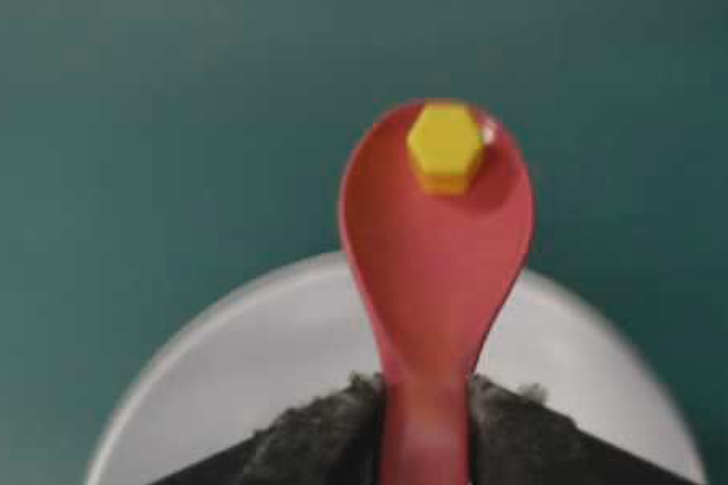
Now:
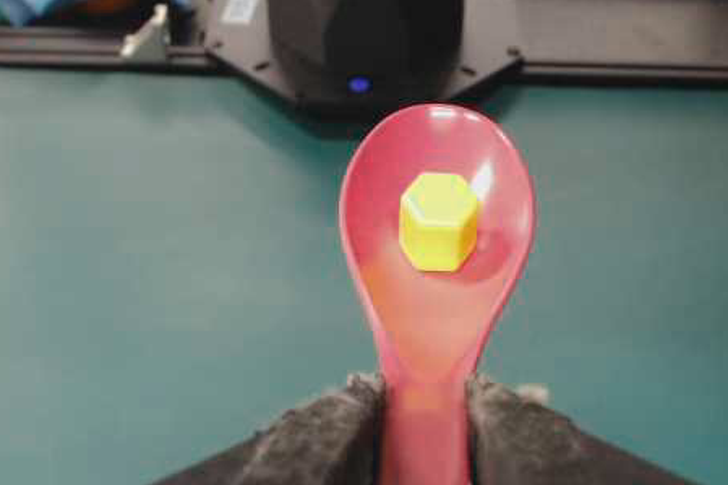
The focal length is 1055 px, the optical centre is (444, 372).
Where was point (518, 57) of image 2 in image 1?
out of view
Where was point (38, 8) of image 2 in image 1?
out of view
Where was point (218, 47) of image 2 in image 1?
out of view
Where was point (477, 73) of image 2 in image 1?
out of view
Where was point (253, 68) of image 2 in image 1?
out of view
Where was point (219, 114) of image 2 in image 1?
out of view
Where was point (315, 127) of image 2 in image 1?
out of view
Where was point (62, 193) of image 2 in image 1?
out of view
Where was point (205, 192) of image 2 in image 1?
out of view
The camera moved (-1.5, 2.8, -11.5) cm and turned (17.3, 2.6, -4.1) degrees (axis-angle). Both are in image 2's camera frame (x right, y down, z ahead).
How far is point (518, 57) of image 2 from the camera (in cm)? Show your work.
Same point in image 1: out of view, so can't triangulate
Depth by eye: about 68.2 cm
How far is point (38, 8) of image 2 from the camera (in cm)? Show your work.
Same point in image 1: out of view, so can't triangulate
Depth by eye: about 68.3 cm
